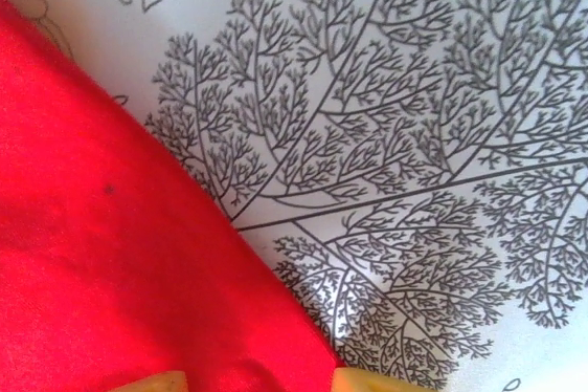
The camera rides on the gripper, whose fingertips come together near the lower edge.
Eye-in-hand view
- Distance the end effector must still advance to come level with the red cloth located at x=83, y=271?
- 0.7 cm.
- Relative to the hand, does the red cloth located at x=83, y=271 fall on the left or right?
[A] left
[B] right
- A
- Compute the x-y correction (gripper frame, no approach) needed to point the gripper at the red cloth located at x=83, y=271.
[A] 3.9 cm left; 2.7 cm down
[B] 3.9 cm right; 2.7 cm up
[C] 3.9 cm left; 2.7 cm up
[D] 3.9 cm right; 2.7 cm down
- C
